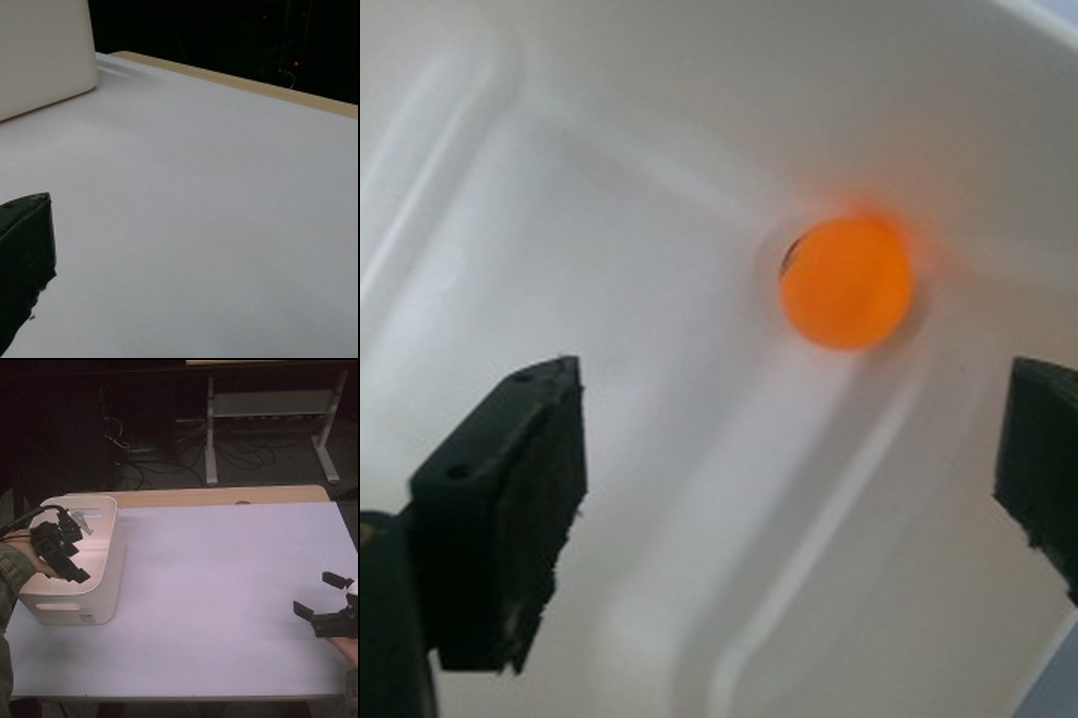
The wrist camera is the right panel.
[request] How far away does pixel (708, 300) sit from the point where this was shot? (Unit: inches)
[reply] Roughly 9.0 inches.
[request] Range to the orange ball at (846, 283)? (Unit: inches)
[reply] Estimated at 7.9 inches.
[request] the depth at pixel (732, 351)? (Unit: inches)
[reply] 9.0 inches.
[request] What depth does the camera see pixel (424, 249) at? (Unit: inches)
[reply] It's about 9.4 inches away.
[request] Give an estimate of the distance between the orange ball at (846, 283) and pixel (732, 351). (Unit: inches)
[reply] Around 1.9 inches.
[request] 6.2 inches — is pixel (672, 489) closer than that to the camera?
[reply] No
